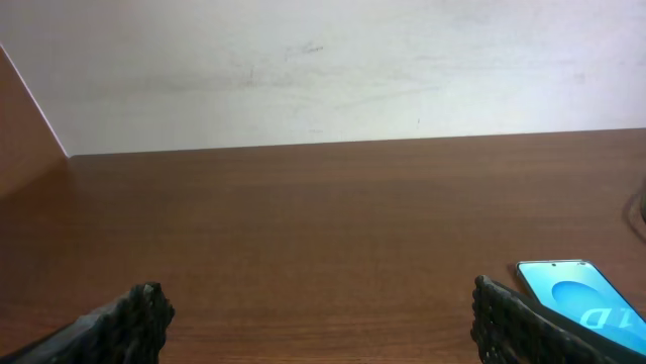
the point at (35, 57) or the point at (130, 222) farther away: The point at (35, 57).
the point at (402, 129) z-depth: 61.0 centimeters.
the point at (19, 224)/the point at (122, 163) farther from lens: The point at (122, 163).
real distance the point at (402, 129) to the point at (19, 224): 61.1 centimeters.
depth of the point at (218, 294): 31.9 centimeters.
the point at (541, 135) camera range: 58.5 centimeters.
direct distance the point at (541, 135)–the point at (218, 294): 59.3 centimeters.
